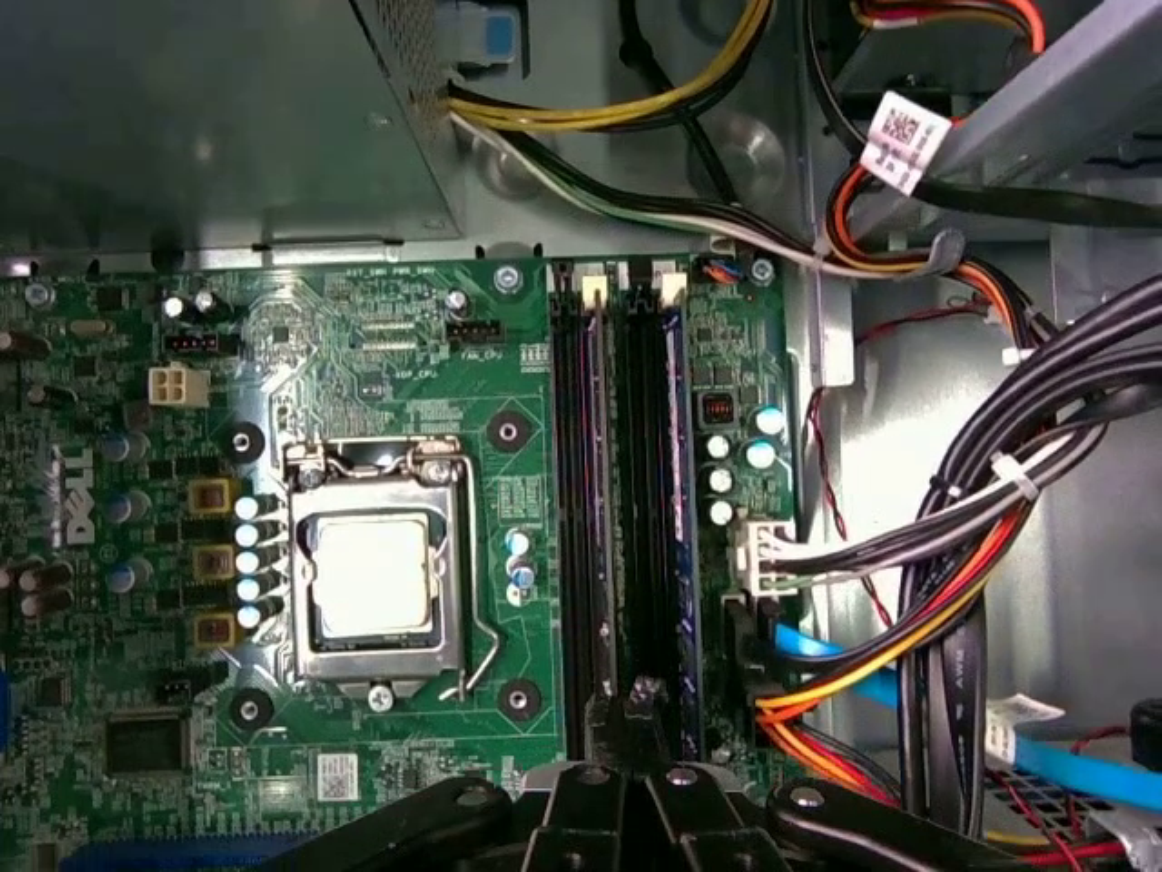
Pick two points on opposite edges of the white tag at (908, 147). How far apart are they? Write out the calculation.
True size ≈ 1.3 cm
Endpoints: (871, 129), (931, 159)
Apparent size = √((931 − 871)² + (159 − 129)²) = 67 px
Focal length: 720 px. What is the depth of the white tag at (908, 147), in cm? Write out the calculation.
Depth = focal length × true size ÷ apparent size = 720 × 1.3 ÷ 67 = 14.0 cm
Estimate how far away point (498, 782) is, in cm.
20.1
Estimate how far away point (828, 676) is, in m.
0.162
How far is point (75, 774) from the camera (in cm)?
19.9
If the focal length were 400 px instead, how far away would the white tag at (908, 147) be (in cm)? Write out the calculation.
Depth = focal length × true size ÷ apparent size = 400 × 1.3 ÷ 67 = 7.8 cm
